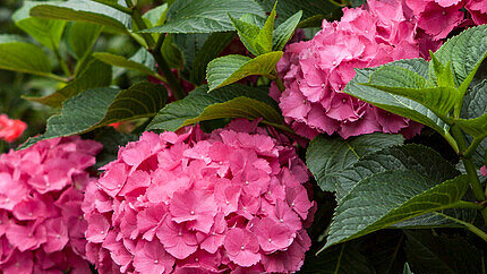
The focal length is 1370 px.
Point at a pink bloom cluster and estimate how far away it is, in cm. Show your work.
Pixel: (199, 217)
Edge pixels: (87, 236), (312, 200)
Size in pixels = √((312 - 87)² + (236 - 200)²) = 228 px
Real size ≈ 17.5 cm
Distance from the camera = focal length × real size / size in pixels = 1370 × 17.5 / 228 = 105.2 cm
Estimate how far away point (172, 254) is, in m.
1.039
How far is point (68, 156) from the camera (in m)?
1.235
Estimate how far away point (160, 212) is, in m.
1.047
